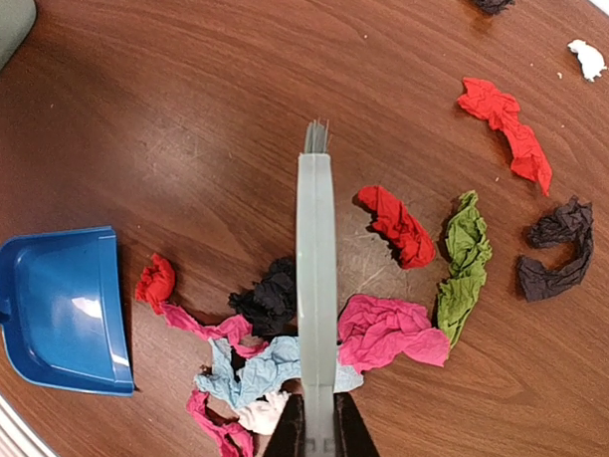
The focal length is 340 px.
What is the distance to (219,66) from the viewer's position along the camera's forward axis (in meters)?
0.24

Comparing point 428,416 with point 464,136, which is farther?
point 464,136

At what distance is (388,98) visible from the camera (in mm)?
228

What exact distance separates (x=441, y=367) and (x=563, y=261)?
0.415 feet

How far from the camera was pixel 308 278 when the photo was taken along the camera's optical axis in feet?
0.27

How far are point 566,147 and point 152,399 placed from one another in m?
0.38

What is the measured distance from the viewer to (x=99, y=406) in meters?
0.21

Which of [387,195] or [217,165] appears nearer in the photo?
[387,195]

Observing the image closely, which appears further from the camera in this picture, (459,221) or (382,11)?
(382,11)

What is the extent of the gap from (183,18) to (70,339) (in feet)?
0.94

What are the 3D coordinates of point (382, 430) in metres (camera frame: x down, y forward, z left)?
(0.140, 0.202, -0.053)

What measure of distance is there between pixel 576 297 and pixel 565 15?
28.6cm

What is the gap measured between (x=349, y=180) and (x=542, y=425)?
0.25 metres

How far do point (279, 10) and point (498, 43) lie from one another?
191 millimetres

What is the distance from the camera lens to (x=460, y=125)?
22.2 centimetres

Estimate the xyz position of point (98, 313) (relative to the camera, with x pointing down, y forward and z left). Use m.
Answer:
(0.063, 0.216, 0.155)

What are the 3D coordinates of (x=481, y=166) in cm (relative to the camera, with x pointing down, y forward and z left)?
(-4.5, 21.8, -12.7)

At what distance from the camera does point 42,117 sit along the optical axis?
25.0 cm

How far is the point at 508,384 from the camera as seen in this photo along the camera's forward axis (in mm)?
198

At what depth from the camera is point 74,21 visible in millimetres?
263

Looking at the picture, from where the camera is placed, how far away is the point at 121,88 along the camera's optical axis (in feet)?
0.80
